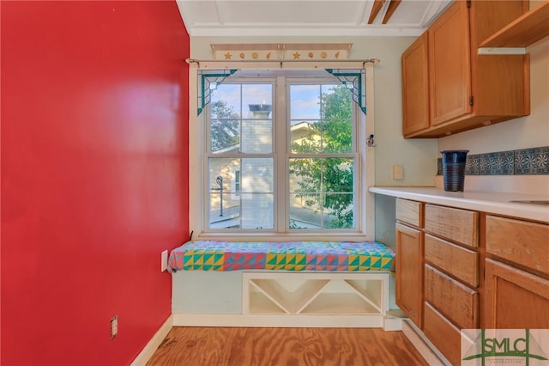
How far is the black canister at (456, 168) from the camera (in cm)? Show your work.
Edges: (454, 150), (454, 191)
True size ≈ 25.0 cm
Size in the image = 191 - 150 = 41 px
Focal length ≈ 250 px
Distance = focal length × true size / size in the image = 250 × 25.0 / 41 = 152.4 cm
